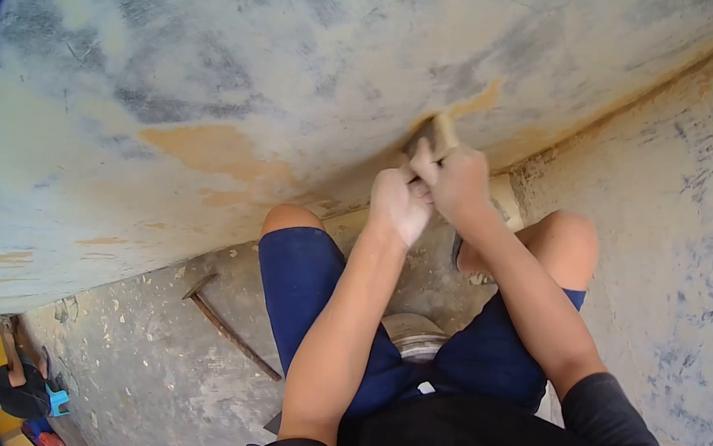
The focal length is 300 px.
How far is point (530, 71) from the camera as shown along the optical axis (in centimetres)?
21.8

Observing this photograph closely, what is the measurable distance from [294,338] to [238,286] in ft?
2.06

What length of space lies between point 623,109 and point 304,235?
560mm

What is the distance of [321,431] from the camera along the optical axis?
27.5 cm

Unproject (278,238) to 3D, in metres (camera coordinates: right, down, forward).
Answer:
(-0.099, 0.019, 0.366)

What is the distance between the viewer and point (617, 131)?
1.183 feet

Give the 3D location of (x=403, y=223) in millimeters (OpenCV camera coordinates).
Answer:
(55, 0, 342)

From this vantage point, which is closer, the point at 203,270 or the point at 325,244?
the point at 325,244

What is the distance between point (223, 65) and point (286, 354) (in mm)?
352

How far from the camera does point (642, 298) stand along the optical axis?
0.36 m

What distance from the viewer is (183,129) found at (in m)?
0.19

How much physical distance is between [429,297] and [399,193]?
2.013 ft

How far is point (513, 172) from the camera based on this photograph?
803mm

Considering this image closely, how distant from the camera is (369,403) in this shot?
0.36m

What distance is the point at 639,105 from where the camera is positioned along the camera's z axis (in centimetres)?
28.7

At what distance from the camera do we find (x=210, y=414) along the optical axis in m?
0.88

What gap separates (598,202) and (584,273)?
10.28 inches

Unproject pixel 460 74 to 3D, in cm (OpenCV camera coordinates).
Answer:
(8.4, -12.6, 21.7)

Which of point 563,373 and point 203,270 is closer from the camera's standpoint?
point 563,373

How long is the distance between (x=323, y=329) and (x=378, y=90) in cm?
26.0
